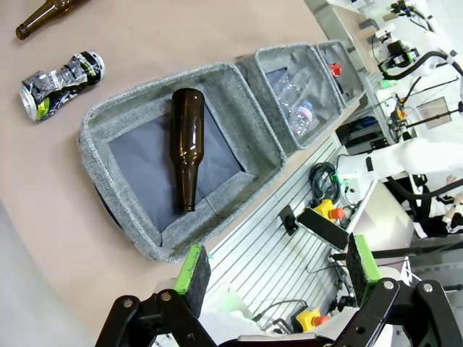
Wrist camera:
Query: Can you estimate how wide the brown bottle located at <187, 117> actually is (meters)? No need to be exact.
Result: 0.05 m.
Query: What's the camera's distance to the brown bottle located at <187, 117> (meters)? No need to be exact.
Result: 0.40 m.
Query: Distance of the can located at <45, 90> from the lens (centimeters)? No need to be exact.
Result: 27 cm.
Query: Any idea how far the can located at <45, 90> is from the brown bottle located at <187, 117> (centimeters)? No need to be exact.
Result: 22 cm.
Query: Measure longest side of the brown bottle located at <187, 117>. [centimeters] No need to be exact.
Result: 20 cm.
